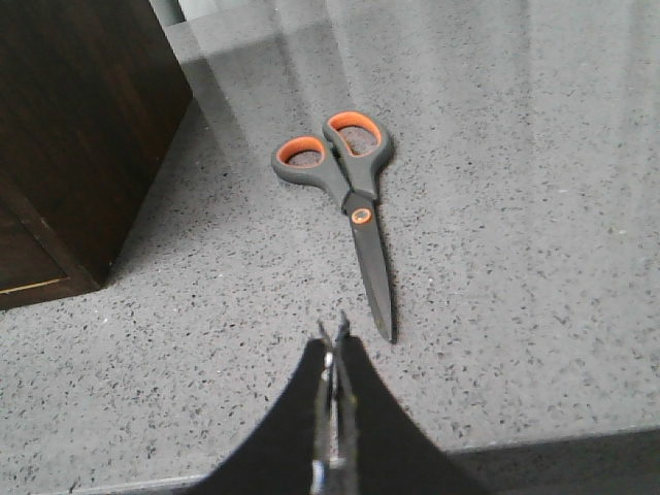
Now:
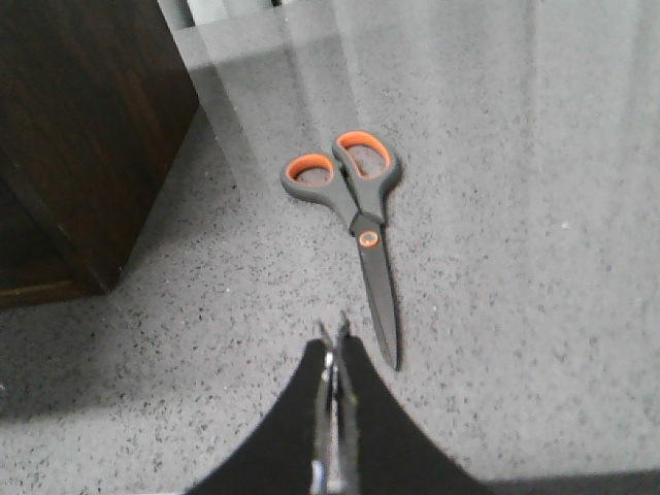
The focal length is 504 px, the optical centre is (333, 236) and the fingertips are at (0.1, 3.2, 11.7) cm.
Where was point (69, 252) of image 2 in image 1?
[58, 248]
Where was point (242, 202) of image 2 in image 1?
[234, 189]
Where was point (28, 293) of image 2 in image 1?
[19, 292]
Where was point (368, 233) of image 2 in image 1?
[360, 210]
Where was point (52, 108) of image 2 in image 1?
[33, 101]
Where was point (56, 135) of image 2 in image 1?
[38, 128]
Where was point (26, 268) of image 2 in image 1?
[15, 266]
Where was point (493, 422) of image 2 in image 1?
[494, 388]
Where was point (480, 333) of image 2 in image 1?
[477, 302]
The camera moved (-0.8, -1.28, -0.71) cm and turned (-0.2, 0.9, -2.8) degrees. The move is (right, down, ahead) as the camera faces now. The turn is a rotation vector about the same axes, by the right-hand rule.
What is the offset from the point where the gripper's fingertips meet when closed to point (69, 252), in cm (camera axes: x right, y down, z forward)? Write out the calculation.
Match in image 1: (58, 248)
Lens distortion: small
Without the rotation = (58, 248) rotated by (0.2, -0.9, 2.8) degrees = (47, 233)
Disparity in x = 47 - 69 = -22 px
Pixels from centre = 47 - 333 = -286 px
Depth = (focal length × move right - pixels from centre × move ahead) / disparity = (504 × (-0.8) - (-286) × (-0.71)) / (-22) = (-403.2 - 203.06) / (-22) = -606.26 / (-22) = 27.6 cm
Right of the camera = (x - centre x) × depth / focal length = (69 - 333) × 27.6 / 504 = -14.5 cm
Down from the camera = (y - centre y) × depth / focal length = (252 - 236) × 27.6 / 504 = 0.9 cm
Offset = (right, down, depth) - fingertips = (-14.5, 0.9, 27.6) - (0.1, 3.2, 11.7) = (-14.6, -2.3, 15.9) cm
Would the fingertips close on that exact spot? no
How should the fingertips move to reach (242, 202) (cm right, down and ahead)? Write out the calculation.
Match in image 1: (234, 189)
Lens distortion: small
Without the rotation = (234, 189) rotated by (0.2, -0.9, 2.8) degrees = (228, 182)
Disparity in y = 182 - 202 = -20 px
Pixels from centre = 182 - 236 = -54 px
Depth = (focal length × move down - pixels from centre × move ahead) / disparity = (504 × (-1.28) - (-54) × (-0.71)) / (-20) = (-645.12 - 38.34) / (-20) = -683.46 / (-20) = 34.2 cm
Right of the camera = (x - centre x) × depth / focal length = (242 - 333) × 34.2 / 504 = -6.2 cm
Down from the camera = (y - centre y) × depth / focal length = (202 - 236) × 34.2 / 504 = -2.3 cm
Offset = (right, down, depth) - fingertips = (-6.2, -2.3, 34.2) - (0.1, 3.2, 11.7) = (-6.3, -5.5, 22.5) cm
Would the fingertips close on that exact spot? no
